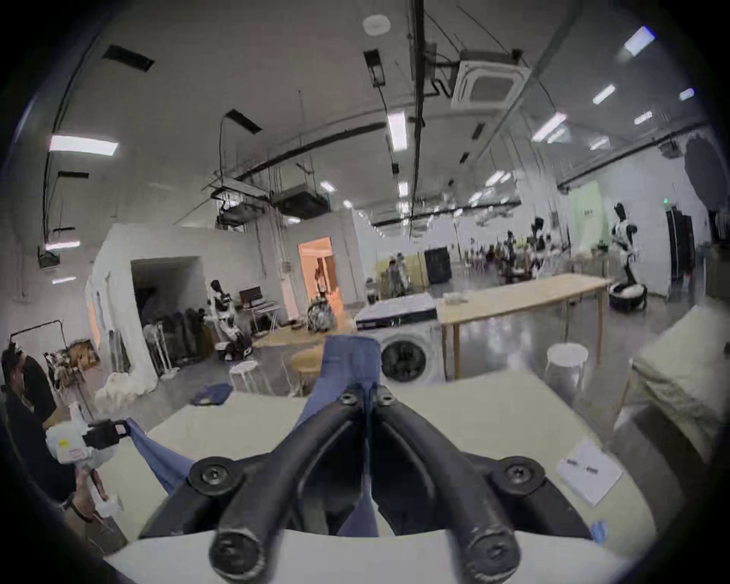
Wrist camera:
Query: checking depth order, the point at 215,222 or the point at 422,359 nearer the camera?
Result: point at 422,359
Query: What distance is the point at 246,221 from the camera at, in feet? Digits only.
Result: 19.1
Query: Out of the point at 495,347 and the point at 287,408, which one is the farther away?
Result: point at 495,347
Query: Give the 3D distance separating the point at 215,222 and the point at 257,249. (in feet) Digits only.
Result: 5.4
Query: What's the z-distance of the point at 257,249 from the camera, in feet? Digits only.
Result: 20.3
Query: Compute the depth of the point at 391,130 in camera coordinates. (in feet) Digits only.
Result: 9.9
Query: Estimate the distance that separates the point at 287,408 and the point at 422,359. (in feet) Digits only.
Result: 3.2
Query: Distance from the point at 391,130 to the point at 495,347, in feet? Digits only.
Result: 12.3
